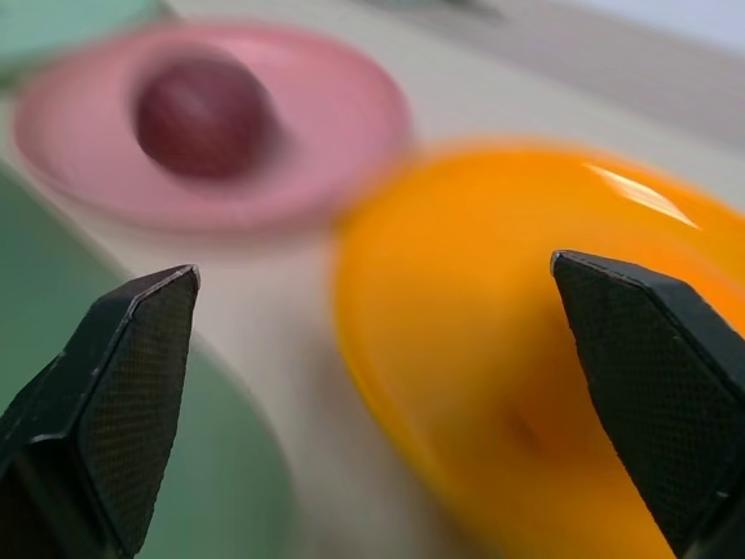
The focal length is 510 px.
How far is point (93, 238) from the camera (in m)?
0.22
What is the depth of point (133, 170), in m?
0.24
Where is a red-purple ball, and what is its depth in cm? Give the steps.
Pixel: (203, 113)
Opposite edges: (136, 117), (272, 117)
Size in pixels = 272 - 136 = 136 px
Real size ≈ 6.5 cm
Depth = focal length · real size / size in pixels = 510 · 6.5 / 136 = 24.4 cm
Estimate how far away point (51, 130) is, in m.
0.26
